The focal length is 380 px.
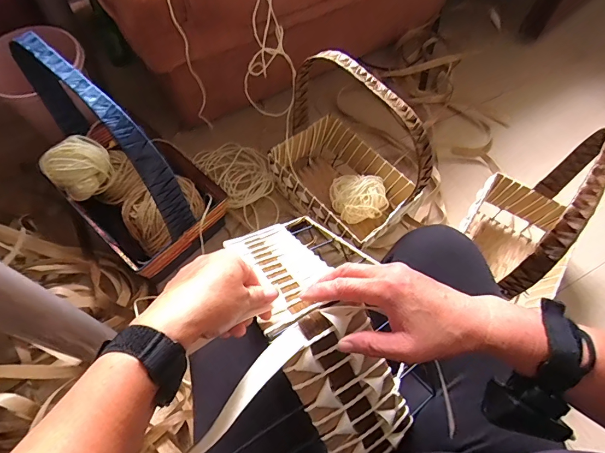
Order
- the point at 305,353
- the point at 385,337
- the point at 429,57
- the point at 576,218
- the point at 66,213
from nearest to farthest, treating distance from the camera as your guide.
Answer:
1. the point at 385,337
2. the point at 305,353
3. the point at 576,218
4. the point at 66,213
5. the point at 429,57

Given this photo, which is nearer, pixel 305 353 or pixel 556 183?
pixel 305 353

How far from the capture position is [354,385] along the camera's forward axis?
0.409 meters

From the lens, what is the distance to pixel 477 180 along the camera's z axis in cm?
117.3

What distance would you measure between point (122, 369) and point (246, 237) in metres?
0.422

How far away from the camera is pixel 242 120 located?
1.223 metres

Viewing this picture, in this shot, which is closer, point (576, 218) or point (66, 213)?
point (576, 218)

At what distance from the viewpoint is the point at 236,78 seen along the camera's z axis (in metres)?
1.014

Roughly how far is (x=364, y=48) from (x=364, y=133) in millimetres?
554

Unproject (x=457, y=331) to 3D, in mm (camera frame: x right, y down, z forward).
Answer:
(125, 85, 315)

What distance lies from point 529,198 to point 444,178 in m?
0.229

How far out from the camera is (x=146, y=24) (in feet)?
2.587

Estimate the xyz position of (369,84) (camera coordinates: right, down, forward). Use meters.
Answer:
(0.129, -0.273, 0.744)

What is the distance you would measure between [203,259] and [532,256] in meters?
0.587

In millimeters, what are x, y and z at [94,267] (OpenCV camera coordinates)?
(-468, 92, 848)

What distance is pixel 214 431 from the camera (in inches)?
12.91

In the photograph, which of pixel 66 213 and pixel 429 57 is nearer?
pixel 66 213

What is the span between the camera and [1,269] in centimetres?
43.2

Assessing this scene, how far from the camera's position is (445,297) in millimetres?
328

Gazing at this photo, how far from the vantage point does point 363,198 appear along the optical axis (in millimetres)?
980

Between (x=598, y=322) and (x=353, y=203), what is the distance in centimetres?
81.4

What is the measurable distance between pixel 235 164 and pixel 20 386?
73.8cm

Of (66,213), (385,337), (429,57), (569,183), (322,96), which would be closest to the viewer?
(385,337)
